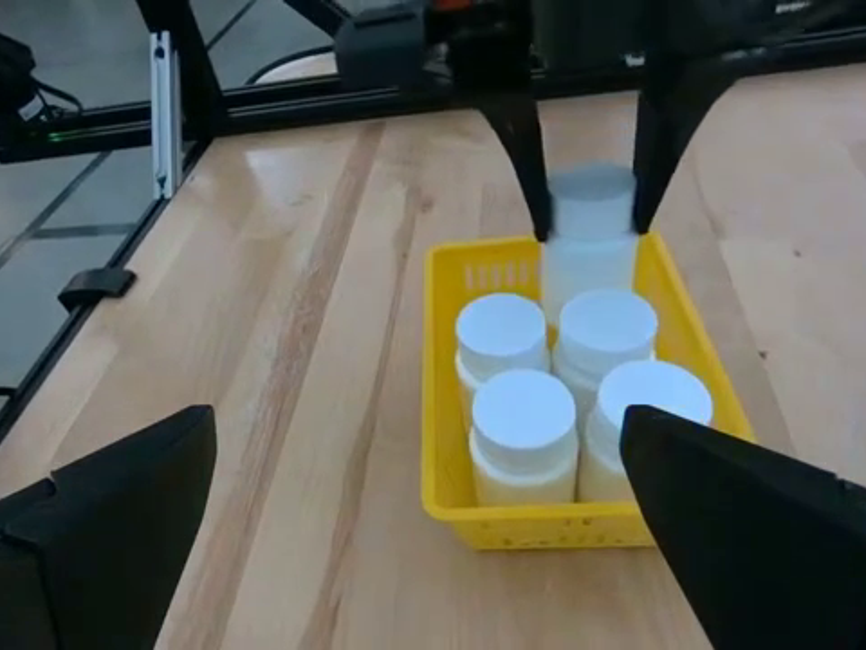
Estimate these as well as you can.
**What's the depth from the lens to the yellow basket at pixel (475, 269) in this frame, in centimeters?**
29.8

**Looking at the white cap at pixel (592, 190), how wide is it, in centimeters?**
3.0

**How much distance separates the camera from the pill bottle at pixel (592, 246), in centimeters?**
24.2

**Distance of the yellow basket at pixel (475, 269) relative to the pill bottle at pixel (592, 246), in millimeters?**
68

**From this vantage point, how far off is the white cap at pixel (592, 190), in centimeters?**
23.6

